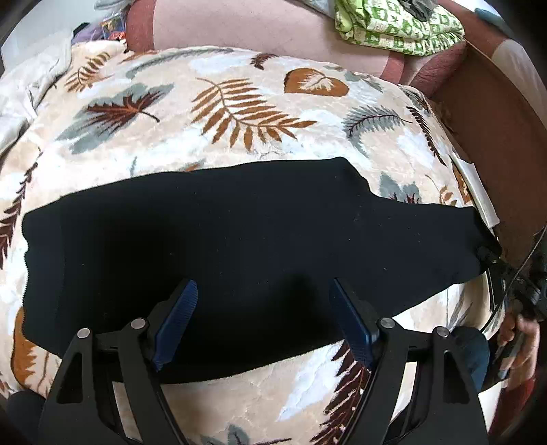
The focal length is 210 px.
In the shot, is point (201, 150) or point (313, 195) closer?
point (313, 195)

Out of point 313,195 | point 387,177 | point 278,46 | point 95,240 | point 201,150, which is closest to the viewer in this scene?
point 95,240

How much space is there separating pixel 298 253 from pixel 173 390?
0.451 feet

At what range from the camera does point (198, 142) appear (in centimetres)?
19.8

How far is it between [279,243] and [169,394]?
0.458 ft

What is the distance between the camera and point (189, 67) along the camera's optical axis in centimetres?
26.7

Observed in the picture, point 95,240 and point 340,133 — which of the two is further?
point 340,133

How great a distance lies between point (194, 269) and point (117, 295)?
5.9 centimetres

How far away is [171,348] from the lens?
7.2cm

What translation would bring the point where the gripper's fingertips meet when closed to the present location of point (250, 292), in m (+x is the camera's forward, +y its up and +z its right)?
(0.004, -0.010, -0.008)

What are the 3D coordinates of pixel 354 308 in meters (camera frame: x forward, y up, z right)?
(0.083, -0.038, 0.041)

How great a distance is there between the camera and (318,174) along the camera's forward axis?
17.8cm

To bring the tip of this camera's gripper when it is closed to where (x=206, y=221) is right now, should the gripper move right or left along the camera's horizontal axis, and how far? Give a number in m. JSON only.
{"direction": "left", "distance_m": 0.039}

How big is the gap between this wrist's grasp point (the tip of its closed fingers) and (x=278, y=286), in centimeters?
1.6

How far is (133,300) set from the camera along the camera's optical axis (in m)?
0.113

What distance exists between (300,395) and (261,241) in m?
0.123

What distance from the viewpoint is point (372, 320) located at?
74 mm

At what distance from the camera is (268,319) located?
13.1 cm

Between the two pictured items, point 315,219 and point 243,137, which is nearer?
point 315,219

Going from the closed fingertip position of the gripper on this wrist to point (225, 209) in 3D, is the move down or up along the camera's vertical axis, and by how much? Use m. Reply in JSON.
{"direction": "up", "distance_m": 0.045}

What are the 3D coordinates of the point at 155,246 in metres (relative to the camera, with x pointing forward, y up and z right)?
(0.128, -0.015, -0.072)

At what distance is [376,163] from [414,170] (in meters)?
0.085

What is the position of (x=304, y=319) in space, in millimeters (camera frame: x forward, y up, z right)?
(136, -67, 29)

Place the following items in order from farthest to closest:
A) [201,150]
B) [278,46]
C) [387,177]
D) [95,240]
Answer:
[278,46]
[387,177]
[201,150]
[95,240]

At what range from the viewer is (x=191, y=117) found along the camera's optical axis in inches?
8.42

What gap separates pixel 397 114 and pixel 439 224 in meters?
0.261

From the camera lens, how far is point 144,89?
224mm
